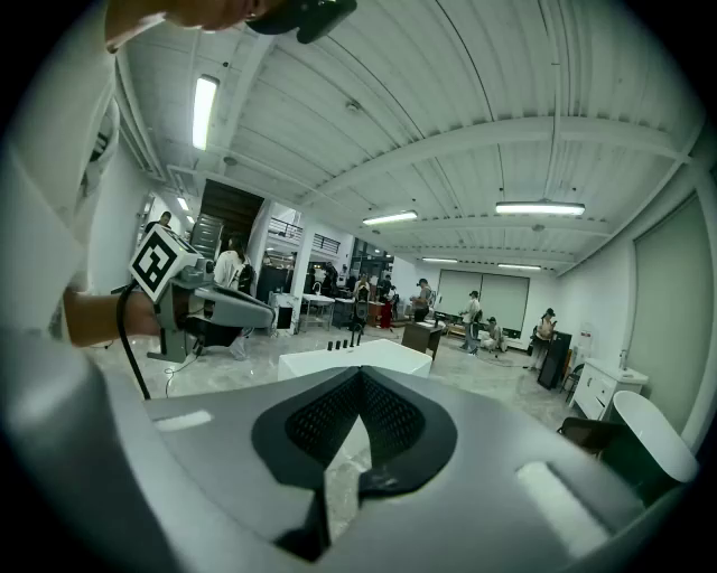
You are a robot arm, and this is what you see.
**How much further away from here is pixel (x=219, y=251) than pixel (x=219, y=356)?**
90 cm

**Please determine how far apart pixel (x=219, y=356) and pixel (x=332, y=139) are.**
308 cm

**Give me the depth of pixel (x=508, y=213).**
222 cm

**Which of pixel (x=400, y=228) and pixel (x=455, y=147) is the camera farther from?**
pixel (x=400, y=228)

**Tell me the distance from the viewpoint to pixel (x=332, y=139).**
166 cm

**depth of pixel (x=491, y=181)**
170 cm

